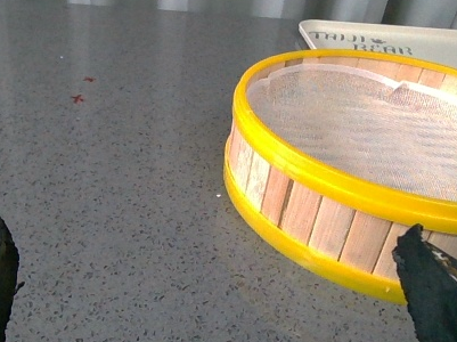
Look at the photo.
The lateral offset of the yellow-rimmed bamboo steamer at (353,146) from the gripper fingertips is 130 mm right.
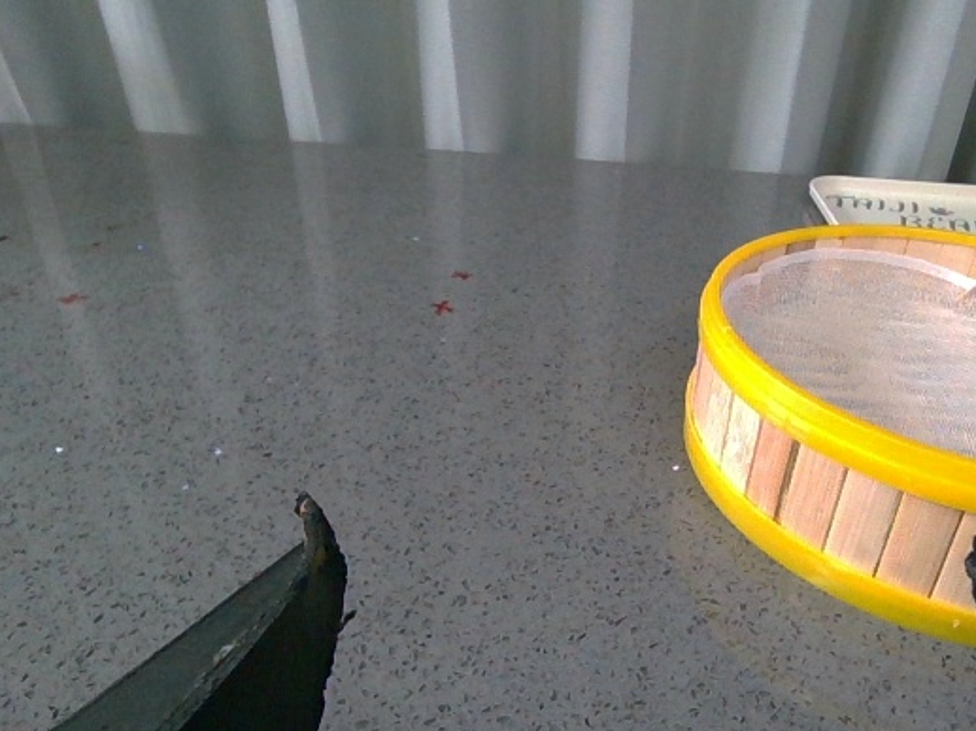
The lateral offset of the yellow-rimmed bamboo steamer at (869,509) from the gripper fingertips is 82 mm right.
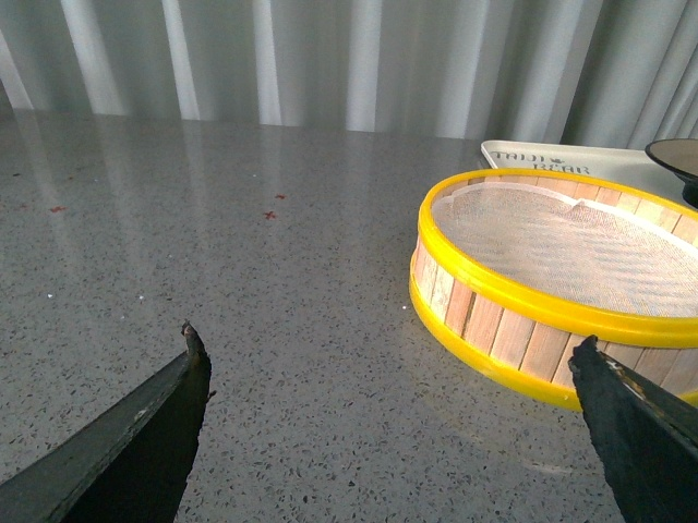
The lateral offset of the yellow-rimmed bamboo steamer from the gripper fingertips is 133 mm right.
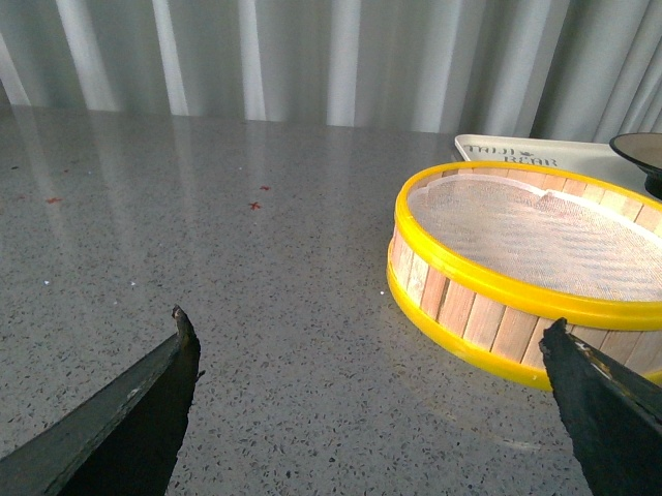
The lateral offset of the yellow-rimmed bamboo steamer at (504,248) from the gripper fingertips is 131 mm right.
